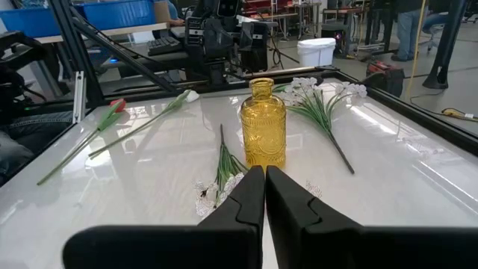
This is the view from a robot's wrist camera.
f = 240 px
Lateral offset, tool tip to the stem at pixel column 331, row 135?
Options: left by 142 millimeters | right by 142 millimeters
Answer: right by 142 millimeters
Does the extended centerline of the gripper come within 50 millimeters of the vase?
Options: Yes | No
Answer: Yes
